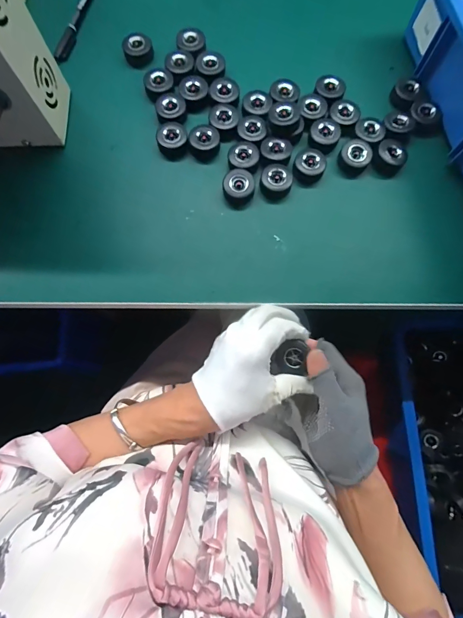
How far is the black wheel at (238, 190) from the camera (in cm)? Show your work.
Edge pixels: (238, 169), (238, 208)
True span ~ 4.6 cm
Apparent span = 208 - 169 = 39 px
Focal length ~ 330 px
Distance from the camera = focal length * true span / apparent span = 330 * 4.6 / 39 = 38.9 cm
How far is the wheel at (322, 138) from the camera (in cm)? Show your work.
Edge pixels: (325, 118), (325, 154)
True span ~ 4.5 cm
Apparent span = 154 - 118 = 36 px
Distance from the camera = focal length * true span / apparent span = 330 * 4.5 / 36 = 41.2 cm
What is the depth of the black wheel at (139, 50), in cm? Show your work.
Edge pixels: (137, 32), (137, 68)
True span ~ 4.7 cm
Apparent span = 68 - 32 = 36 px
Distance from the camera = focal length * true span / apparent span = 330 * 4.7 / 36 = 43.1 cm
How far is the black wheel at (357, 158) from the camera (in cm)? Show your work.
Edge pixels: (355, 138), (355, 177)
True span ~ 4.7 cm
Apparent span = 177 - 138 = 39 px
Distance from the camera = focal length * true span / apparent span = 330 * 4.7 / 39 = 39.8 cm
